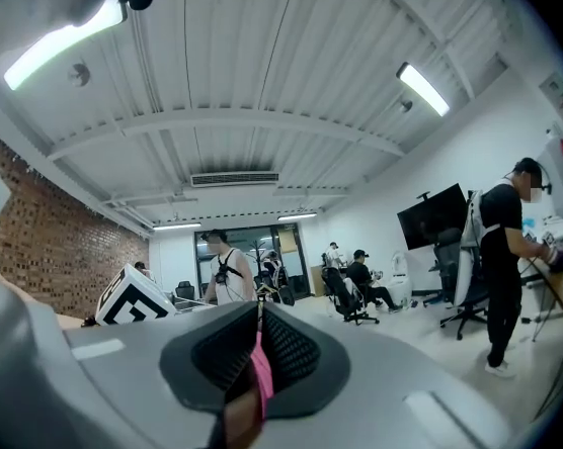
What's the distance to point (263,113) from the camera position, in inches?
64.1 inches

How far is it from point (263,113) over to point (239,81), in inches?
18.8 inches

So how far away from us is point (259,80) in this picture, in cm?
130.2 centimeters

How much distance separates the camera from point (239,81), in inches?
49.7 inches

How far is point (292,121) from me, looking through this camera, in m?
1.747 meters

